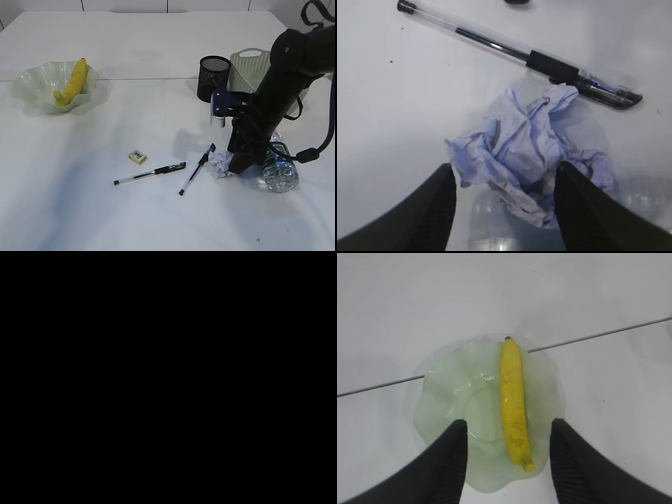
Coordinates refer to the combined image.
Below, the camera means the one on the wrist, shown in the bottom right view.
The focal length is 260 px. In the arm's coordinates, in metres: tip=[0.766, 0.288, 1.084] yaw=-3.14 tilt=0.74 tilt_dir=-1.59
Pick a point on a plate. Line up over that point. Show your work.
Plate: pixel (442, 410)
Spot straight below the gripper: (501, 460)
Offset right in the image ≈ -0.094 m
Offset up in the image ≈ 0.072 m
Image right, in the arm's axes = (cos(yaw), sin(yaw)) = (cos(-3.14), sin(-3.14)) = (-1.000, -0.002)
Image up, in the arm's axes = (-sin(yaw), cos(yaw)) = (0.002, -1.000)
Move = offset right * image right + offset up * image up = -0.094 * (-1.000, -0.002) + 0.072 * (0.002, -1.000) = (0.094, -0.072) m
Goal = tip + move = (0.766, 0.288) + (0.094, -0.072) = (0.860, 0.216) m
Length of the move = sqrt(0.094^2 + (-0.072)^2) = 0.118 m
Lined up before moving (within 0.02 m)? 0.118 >= 0.02, so no
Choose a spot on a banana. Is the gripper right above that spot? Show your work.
Banana: pixel (514, 405)
Spot straight below the gripper: (501, 460)
Offset right in the image ≈ 0.018 m
Offset up in the image ≈ 0.079 m
Image right, in the arm's axes = (cos(yaw), sin(yaw)) = (cos(-3.14), sin(-3.14)) = (-1.000, -0.002)
Image up, in the arm's axes = (-sin(yaw), cos(yaw)) = (0.002, -1.000)
Move = offset right * image right + offset up * image up = 0.018 * (-1.000, -0.002) + 0.079 * (0.002, -1.000) = (-0.018, -0.079) m
Goal = tip + move = (0.766, 0.288) + (-0.018, -0.079) = (0.748, 0.209) m
Length of the move = sqrt((-0.018)^2 + (-0.079)^2) = 0.081 m
Lined up (within 0.02 m)? 0.081 >= 0.02, so no
